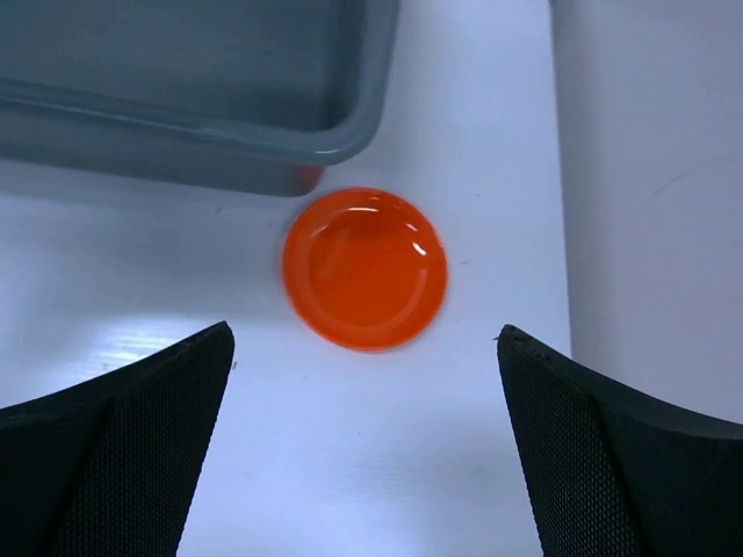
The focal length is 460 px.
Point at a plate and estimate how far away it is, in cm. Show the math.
Position in the image: (366, 269)
Edges: (282, 269), (447, 269)
Span in pixels = 447 - 282 = 165 px
Real span ≈ 15.2 cm
Distance from the camera = focal length × real span / span in pixels = 460 × 15.2 / 165 = 42.4 cm
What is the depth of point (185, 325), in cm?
37.7
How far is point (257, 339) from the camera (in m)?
0.39
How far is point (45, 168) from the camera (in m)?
0.38
